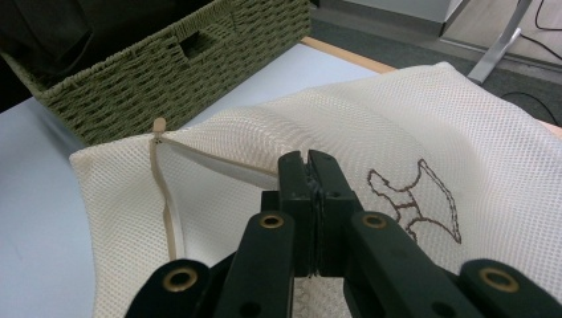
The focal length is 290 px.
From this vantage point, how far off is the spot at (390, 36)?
about 60.4 in
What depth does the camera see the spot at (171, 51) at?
about 12.8 in
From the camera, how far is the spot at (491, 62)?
about 50.3 in
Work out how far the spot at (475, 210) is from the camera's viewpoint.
about 10.5 in
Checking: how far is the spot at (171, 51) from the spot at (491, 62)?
about 57.6 in
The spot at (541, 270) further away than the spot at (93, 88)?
no
